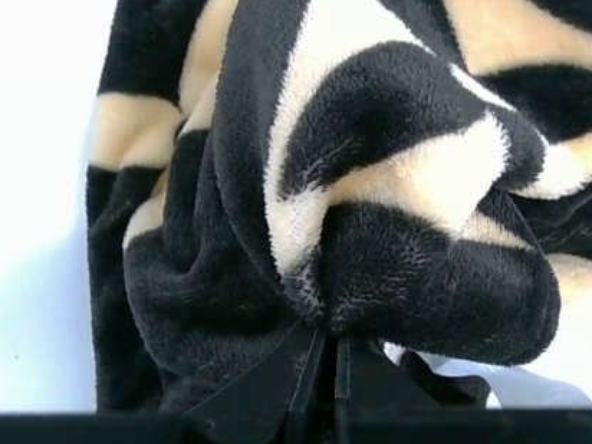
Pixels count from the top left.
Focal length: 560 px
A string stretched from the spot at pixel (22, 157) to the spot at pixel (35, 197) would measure 2.0 centimeters.
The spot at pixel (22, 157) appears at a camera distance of 28.6 centimeters.
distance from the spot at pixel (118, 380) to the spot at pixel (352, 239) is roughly 17.7 centimeters
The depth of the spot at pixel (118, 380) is 25.7 centimeters.
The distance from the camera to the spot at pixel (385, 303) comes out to 12.3 centimeters.
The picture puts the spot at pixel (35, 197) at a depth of 29.0 centimeters.
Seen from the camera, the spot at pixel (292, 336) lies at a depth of 11.9 centimeters.
